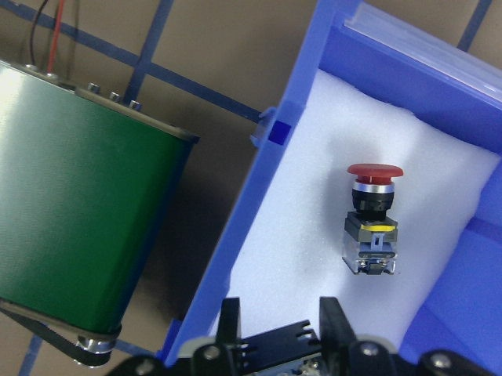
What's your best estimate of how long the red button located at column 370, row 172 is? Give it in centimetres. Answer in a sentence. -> The actual length of the red button located at column 370, row 172 is close to 3.5 centimeters.
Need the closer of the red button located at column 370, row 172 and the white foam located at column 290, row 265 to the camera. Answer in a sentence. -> Of the red button located at column 370, row 172 and the white foam located at column 290, row 265, the lower depth value goes to the red button.
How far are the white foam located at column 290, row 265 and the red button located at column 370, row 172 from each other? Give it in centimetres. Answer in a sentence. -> The distance of the white foam located at column 290, row 265 from the red button located at column 370, row 172 is about 10.1 centimeters.
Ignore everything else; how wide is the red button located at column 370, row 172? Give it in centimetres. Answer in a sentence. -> Width-wise, the red button located at column 370, row 172 comes in at 1.4 centimeters.
